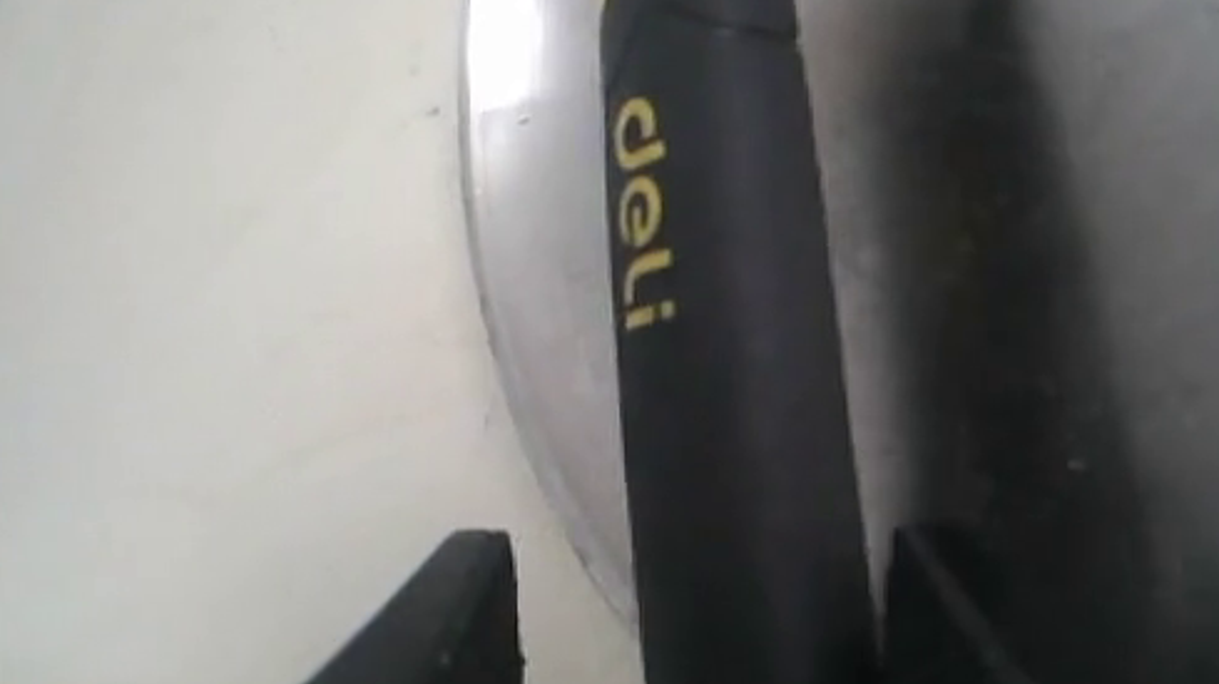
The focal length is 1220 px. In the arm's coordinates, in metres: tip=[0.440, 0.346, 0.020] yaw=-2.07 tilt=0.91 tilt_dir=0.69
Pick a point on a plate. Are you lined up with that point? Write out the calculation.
Plate: at (1140, 225)
Where the gripper would land if lowered vertically: (706, 622)
Gap right in the image ≈ 0.021 m
Gap up in the image ≈ 0.040 m
Image right, in the arm's axes = (cos(yaw), sin(yaw)) = (cos(-2.07), sin(-2.07)) = (-0.479, -0.878)
Image up, in the arm's axes = (-sin(yaw), cos(yaw)) = (0.878, -0.479)
Move = gap right × image right + gap up × image up = 0.021 × (-0.479, -0.878) + 0.040 × (0.878, -0.479) = (0.025, -0.038) m
Target = tip + move = (0.440, 0.346) + (0.025, -0.038) = (0.465, 0.308) m
Length of the move = √(0.025² + (-0.038)²) = 0.045 m
Lined up (within 0.02 m)? 0.045 ≥ 0.02, so no
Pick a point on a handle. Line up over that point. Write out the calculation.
Handle: at (722, 349)
Where the gripper would land if lowered vertically: (706, 622)
Gap right in the image ≈ 0.001 m
Gap up in the image ≈ 0.027 m
Image right, in the arm's axes = (cos(yaw), sin(yaw)) = (cos(-2.07), sin(-2.07)) = (-0.479, -0.878)
Image up, in the arm's axes = (-sin(yaw), cos(yaw)) = (0.878, -0.479)
Move = gap right × image right + gap up × image up = 0.001 × (-0.479, -0.878) + 0.027 × (0.878, -0.479) = (0.023, -0.014) m
Target = tip + move = (0.440, 0.346) + (0.023, -0.014) = (0.463, 0.332) m
Length of the move = √(0.023² + (-0.014)²) = 0.027 m
Lined up before moving (within 0.02 m)? 0.027 ≥ 0.02, so no
